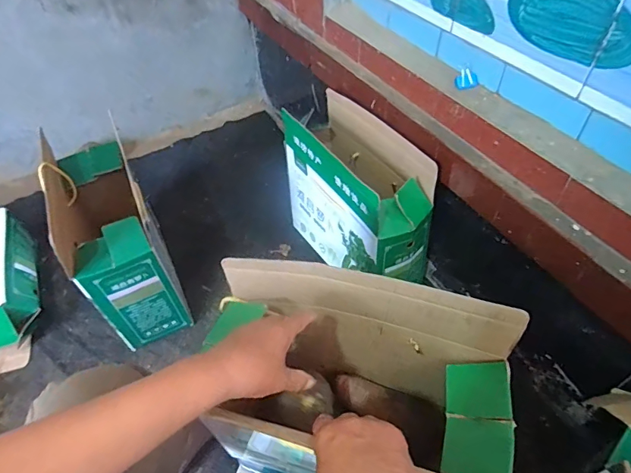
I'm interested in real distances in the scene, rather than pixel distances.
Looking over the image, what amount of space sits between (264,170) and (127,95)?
1.479ft

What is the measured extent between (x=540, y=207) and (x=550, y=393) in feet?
1.244

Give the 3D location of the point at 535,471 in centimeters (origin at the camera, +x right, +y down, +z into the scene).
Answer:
(38.4, 41.1, 74.7)

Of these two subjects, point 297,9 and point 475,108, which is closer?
point 475,108

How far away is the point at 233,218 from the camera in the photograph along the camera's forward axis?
3.798 ft

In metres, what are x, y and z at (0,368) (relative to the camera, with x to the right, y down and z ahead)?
(-0.643, 0.269, 0.872)

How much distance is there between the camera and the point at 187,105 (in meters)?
1.357

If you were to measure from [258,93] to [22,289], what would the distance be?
912 mm

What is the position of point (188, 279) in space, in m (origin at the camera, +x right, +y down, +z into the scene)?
(-0.322, 0.109, 1.082)

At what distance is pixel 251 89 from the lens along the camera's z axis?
4.666ft

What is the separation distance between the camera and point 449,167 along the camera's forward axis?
2.373 ft

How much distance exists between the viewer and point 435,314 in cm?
48.5

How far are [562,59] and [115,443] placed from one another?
64.8 centimetres

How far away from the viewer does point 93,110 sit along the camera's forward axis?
1225 millimetres

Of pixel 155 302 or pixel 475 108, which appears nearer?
pixel 475 108

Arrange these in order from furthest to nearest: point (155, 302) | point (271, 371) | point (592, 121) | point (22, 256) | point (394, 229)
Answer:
1. point (22, 256)
2. point (155, 302)
3. point (394, 229)
4. point (592, 121)
5. point (271, 371)

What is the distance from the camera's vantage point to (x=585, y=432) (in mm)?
694

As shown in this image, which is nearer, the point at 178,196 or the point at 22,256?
the point at 22,256

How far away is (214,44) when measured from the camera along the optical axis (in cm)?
126.8

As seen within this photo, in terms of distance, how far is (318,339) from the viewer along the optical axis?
611mm

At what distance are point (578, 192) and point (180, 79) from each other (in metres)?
1.124

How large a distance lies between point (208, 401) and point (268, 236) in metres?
0.755

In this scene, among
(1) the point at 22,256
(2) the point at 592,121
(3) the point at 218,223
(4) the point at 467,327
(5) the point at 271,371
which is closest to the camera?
(5) the point at 271,371
